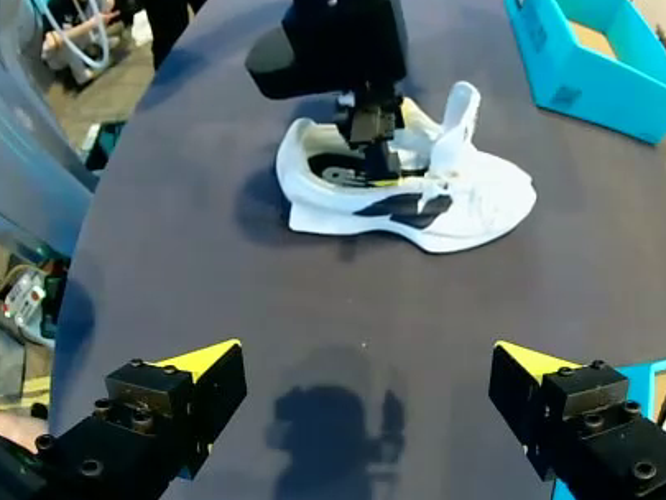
### In terms of depth, which comes first from the camera: the surface at <476, 370> or the surface at <203, 162>? Tell me briefly.
the surface at <476, 370>

### What distance separates the surface at <566, 242> from the camera (millimeters)? No need to be exact. Tell me briefly.
Approximately 376mm.

### How far off is the surface at <502, 78> from whoever took this picture (millimeters)? No need to be exact. Tell me briefly.
470mm from the camera.

### Depth estimate for the surface at <109, 308>, please. In millimeters, please. No need to be exact. Tell me briefly.
About 362mm.

